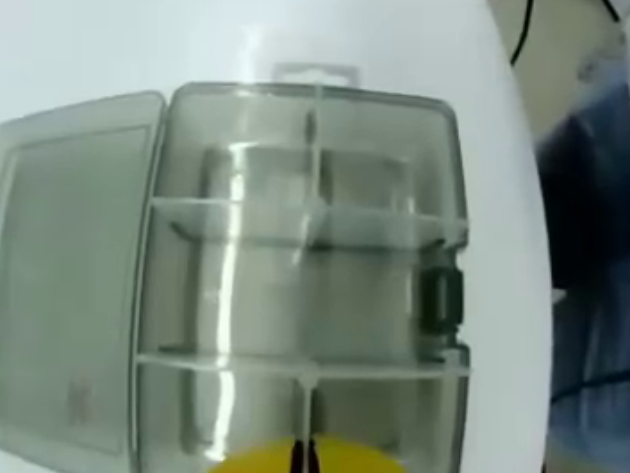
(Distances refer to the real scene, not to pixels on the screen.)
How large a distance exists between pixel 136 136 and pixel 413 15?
19.5cm

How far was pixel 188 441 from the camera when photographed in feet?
0.48

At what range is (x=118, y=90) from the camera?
0.19m

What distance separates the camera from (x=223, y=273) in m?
0.17

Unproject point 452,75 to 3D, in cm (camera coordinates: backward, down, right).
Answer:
(-21.2, -10.2, 8.6)

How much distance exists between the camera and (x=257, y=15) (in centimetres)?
21.1

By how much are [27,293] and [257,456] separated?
138 millimetres

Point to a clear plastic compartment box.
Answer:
(300, 281)

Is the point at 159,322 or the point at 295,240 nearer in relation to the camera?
the point at 159,322

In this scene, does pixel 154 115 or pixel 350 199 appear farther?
pixel 350 199

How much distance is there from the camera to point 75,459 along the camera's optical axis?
11.2 centimetres

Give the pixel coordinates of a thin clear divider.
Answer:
(307,404)

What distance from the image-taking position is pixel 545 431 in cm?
16.2

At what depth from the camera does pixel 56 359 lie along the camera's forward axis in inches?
5.27

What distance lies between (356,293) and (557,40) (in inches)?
71.24

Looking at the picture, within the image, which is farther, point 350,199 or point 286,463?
point 350,199

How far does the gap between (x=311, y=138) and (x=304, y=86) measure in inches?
1.26

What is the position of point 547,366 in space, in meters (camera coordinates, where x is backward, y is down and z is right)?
(-0.172, 0.068, 0.129)

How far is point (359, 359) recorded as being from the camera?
0.16m
